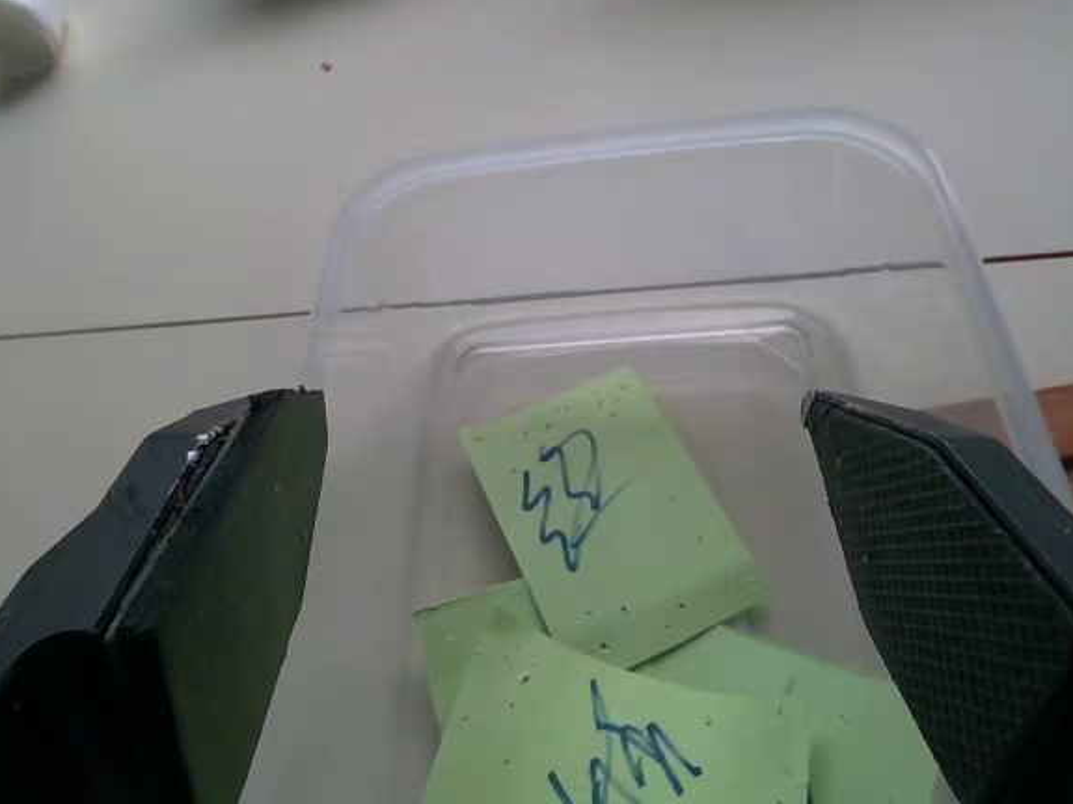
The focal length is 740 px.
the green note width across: 4.9 cm
